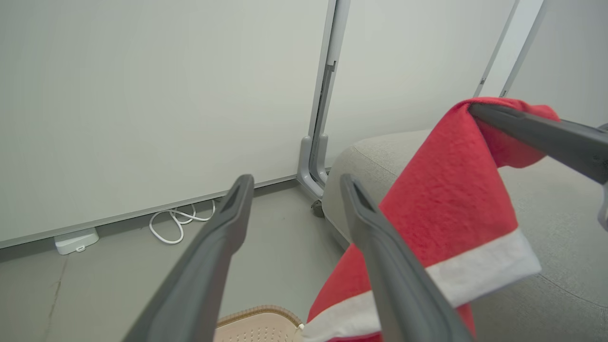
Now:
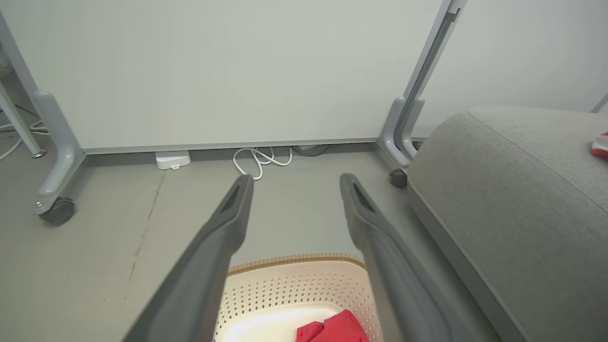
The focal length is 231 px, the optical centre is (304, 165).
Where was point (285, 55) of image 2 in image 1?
[185, 118]
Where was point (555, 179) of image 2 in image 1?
hidden
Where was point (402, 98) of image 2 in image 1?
[307, 137]
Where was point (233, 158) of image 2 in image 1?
[150, 224]
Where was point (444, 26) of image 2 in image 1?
[327, 75]
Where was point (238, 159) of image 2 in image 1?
[154, 224]
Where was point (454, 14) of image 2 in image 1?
[332, 65]
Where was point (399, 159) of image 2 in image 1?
[316, 191]
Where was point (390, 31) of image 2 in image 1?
[282, 85]
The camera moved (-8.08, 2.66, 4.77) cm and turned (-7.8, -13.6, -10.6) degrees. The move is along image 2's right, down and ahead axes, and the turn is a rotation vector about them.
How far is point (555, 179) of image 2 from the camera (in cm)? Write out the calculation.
Same point in image 1: hidden, so can't triangulate
Estimated depth ≈ 33.1 cm
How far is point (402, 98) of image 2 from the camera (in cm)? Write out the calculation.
Same point in image 1: (307, 137)
Lens distortion: small
With the camera's turn undone = (307, 137) rotated by (7.8, 13.6, 10.6) degrees = (372, 109)
Parallax in x = 372 − 402 = -30 px
Pixels from centre = 372 − 304 = 68 px
Depth = (focal length × move right − pixels from centre × move ahead) / parallax = (231 × (-8.08) − 68 × 4.77) / (-30) = (-1866.48 − 324.36) / (-30) = -2190.84 / (-30) = 73.0 cm
